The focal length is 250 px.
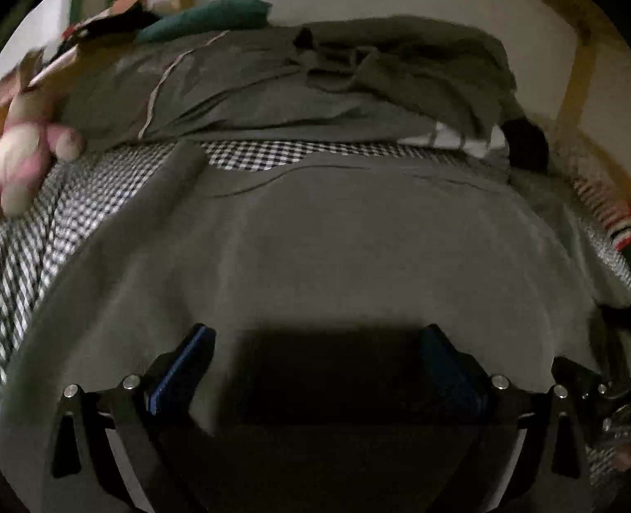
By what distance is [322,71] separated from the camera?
0.304 metres

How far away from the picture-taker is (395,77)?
30.7 cm

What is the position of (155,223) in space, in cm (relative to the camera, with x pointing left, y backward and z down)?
(11.2, -15.0, -2.3)

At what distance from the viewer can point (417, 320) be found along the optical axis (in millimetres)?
135

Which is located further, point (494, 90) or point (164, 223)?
point (494, 90)

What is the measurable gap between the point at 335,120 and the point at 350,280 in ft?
0.918

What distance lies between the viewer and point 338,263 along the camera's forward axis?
155mm

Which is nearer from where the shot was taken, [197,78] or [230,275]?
[230,275]

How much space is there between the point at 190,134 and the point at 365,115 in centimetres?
26.3

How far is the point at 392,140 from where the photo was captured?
0.349m

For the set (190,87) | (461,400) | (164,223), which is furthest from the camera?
(190,87)

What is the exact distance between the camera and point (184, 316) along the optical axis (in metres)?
0.123

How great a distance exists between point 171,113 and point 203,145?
8.7 centimetres

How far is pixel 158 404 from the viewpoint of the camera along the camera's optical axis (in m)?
0.061

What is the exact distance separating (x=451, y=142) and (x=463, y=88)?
104mm

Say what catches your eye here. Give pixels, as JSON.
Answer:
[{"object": "large olive-grey cotton garment", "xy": [352, 242]}, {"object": "black-and-white checked bedcover", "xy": [44, 234]}]

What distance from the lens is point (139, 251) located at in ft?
0.454

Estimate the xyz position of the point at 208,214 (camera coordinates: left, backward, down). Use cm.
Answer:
(7.7, -17.0, -3.0)
